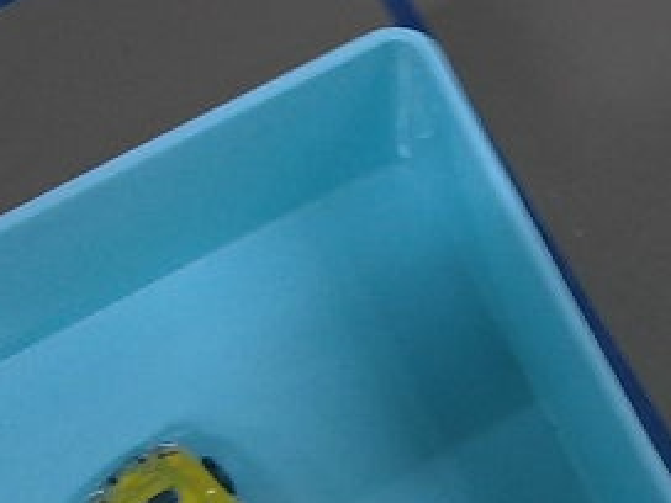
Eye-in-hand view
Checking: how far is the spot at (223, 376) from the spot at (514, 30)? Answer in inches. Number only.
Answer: 6.7
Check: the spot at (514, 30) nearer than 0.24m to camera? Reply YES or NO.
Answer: NO
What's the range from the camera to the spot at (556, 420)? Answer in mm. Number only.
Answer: 392
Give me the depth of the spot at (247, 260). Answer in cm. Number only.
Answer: 42.2
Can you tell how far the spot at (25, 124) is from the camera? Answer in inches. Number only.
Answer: 17.6
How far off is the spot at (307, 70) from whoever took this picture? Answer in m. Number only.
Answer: 0.333
